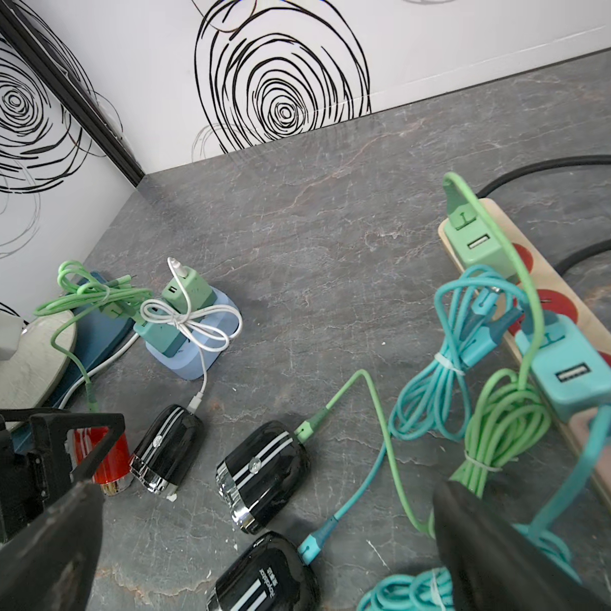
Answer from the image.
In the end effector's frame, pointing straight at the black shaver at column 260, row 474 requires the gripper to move down.
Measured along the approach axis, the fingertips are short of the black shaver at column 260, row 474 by 0.109 m.
